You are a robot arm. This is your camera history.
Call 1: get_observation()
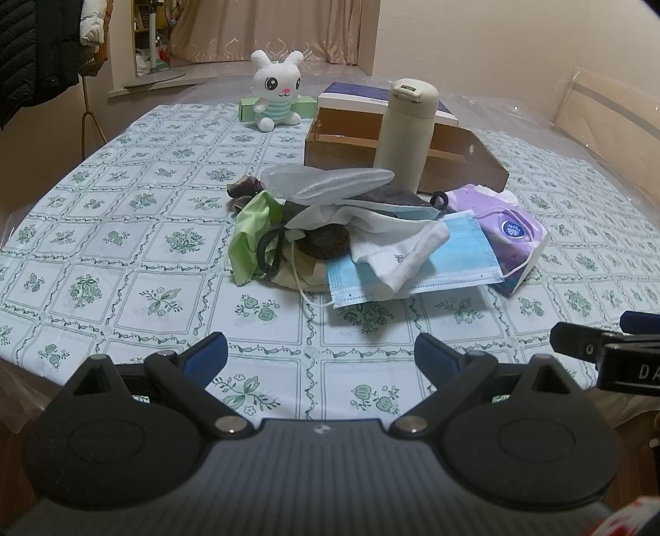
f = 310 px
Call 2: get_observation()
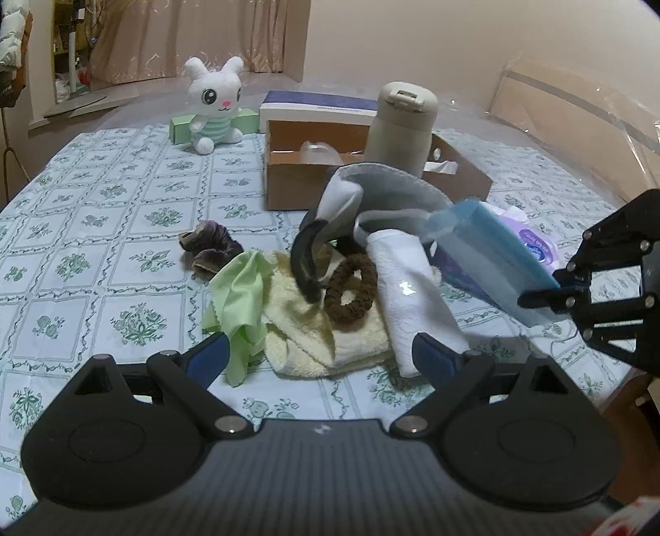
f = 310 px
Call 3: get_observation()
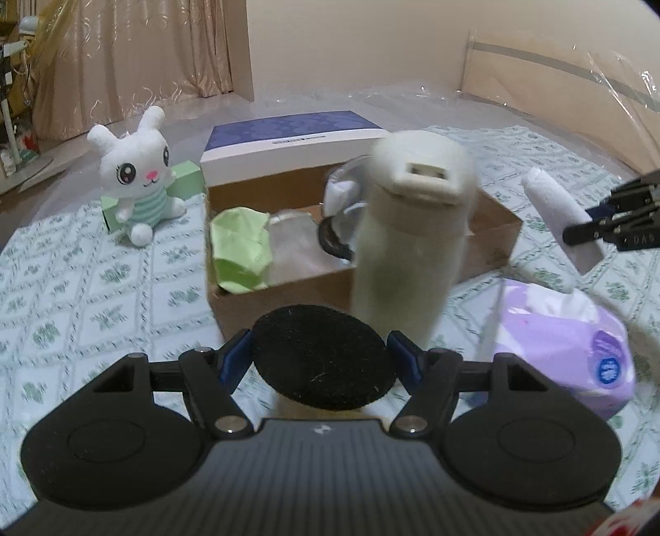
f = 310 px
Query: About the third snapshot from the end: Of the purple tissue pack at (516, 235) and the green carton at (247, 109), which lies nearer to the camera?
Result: the purple tissue pack
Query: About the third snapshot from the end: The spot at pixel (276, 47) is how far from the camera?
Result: 178.5 cm
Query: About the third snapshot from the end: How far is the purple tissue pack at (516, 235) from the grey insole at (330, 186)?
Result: 20.9 cm
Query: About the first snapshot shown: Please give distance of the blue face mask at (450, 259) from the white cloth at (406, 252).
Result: 6.4 cm
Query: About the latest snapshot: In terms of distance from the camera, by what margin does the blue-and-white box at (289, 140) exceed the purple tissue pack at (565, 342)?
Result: 36.4 cm
